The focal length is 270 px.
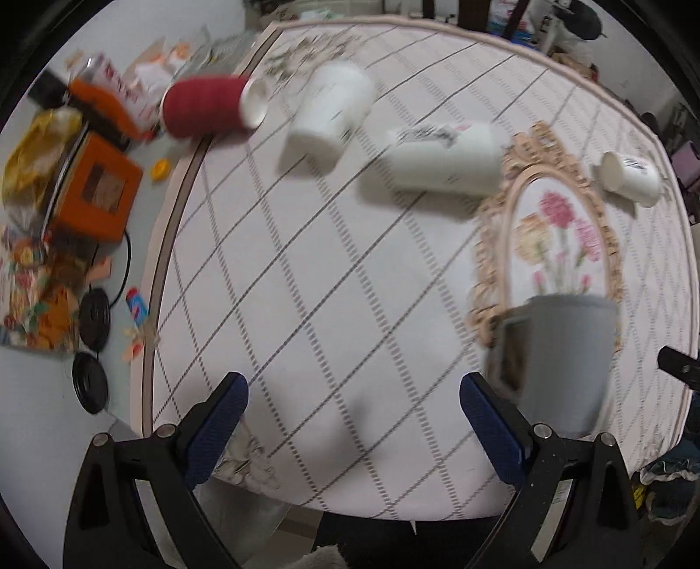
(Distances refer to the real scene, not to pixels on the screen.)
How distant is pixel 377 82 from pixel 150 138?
0.375 metres

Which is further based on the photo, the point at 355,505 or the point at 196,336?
the point at 196,336

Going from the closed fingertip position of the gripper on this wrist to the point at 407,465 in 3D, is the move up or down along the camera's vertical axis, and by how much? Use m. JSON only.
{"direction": "down", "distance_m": 0.119}

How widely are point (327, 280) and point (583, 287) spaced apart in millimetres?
270

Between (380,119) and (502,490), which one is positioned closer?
(502,490)

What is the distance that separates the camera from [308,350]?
22.9cm

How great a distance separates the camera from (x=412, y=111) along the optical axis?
0.253 m

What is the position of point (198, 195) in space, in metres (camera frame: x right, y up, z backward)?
(-0.182, 0.120, -0.267)

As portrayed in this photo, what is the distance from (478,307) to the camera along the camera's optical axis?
0.720ft

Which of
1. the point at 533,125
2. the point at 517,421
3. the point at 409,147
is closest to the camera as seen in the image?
the point at 517,421

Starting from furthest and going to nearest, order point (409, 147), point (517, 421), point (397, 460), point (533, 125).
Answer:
1. point (533, 125)
2. point (397, 460)
3. point (409, 147)
4. point (517, 421)

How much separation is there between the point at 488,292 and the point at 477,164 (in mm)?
112

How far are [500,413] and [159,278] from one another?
1.112 feet

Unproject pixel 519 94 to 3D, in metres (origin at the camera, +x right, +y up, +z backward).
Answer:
(0.240, 0.288, -0.245)

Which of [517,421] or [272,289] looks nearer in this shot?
[517,421]

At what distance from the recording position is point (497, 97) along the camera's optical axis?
0.247 meters

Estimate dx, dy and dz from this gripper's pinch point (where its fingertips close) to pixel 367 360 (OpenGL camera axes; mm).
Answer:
(13, -20, -93)

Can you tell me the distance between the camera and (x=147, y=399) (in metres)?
0.239

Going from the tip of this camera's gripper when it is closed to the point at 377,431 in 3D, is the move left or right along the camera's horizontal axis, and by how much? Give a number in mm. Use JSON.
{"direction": "right", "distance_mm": 23}

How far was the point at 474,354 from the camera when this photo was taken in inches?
8.44

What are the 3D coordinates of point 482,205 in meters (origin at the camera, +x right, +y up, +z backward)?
(0.128, 0.089, -0.231)

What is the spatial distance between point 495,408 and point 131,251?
0.420 m

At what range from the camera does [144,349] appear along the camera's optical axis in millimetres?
248

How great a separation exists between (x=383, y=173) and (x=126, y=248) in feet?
1.173

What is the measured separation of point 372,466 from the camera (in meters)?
0.209

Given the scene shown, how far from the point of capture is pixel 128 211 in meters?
0.270

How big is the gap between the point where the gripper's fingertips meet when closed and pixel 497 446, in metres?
0.079
